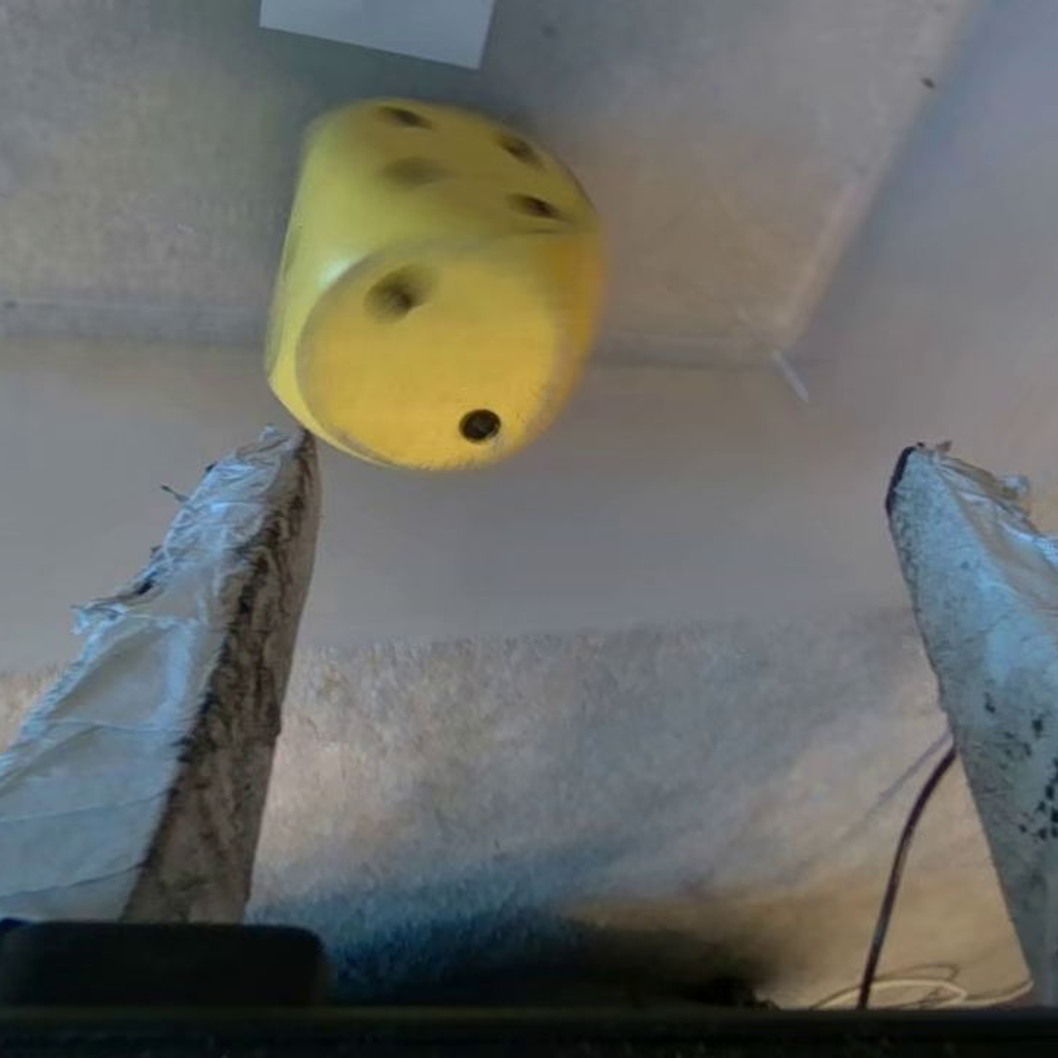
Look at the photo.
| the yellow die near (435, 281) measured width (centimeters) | 5.3 |
